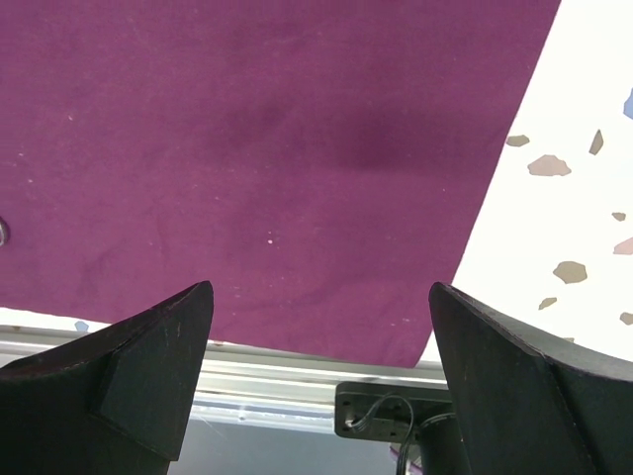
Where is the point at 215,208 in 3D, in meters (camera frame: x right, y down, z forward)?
(-0.061, -0.020, 0.217)

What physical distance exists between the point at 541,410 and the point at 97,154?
8.80 inches

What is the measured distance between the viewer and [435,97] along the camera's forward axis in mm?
170

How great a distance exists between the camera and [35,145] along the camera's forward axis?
0.677ft

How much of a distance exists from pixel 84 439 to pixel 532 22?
192mm

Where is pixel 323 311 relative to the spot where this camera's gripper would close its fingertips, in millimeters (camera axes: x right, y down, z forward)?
(1, 26, 105)

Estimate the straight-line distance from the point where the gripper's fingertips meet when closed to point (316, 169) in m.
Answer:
0.07

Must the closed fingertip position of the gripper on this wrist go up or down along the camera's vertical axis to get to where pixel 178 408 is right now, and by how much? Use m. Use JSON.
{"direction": "down", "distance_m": 0.031}

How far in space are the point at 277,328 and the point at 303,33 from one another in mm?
183

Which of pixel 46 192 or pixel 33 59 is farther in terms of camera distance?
pixel 46 192

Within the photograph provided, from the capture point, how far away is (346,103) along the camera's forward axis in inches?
6.92

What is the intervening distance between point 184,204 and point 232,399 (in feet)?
0.64

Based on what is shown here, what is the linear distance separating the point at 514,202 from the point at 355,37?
0.370 ft

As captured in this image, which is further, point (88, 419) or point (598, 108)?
point (598, 108)

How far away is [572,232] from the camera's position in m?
0.20

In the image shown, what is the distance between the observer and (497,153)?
18.1 centimetres

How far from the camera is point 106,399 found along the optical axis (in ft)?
0.25

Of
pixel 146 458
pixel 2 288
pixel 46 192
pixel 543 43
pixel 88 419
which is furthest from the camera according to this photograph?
pixel 2 288

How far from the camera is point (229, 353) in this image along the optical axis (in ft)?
0.99

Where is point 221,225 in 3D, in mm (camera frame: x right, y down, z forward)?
(-59, -11, 223)

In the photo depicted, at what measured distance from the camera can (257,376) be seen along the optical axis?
313mm

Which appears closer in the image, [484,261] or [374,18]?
[374,18]

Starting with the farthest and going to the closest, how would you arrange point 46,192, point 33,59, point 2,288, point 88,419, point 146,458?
point 2,288 → point 46,192 → point 33,59 → point 146,458 → point 88,419

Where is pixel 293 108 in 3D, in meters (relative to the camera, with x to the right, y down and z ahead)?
(-0.014, -0.063, 0.180)

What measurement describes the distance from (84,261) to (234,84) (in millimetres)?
163

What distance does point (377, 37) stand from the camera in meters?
0.16

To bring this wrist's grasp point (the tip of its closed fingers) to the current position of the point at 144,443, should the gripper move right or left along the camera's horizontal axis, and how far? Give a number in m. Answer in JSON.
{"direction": "left", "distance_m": 0.042}
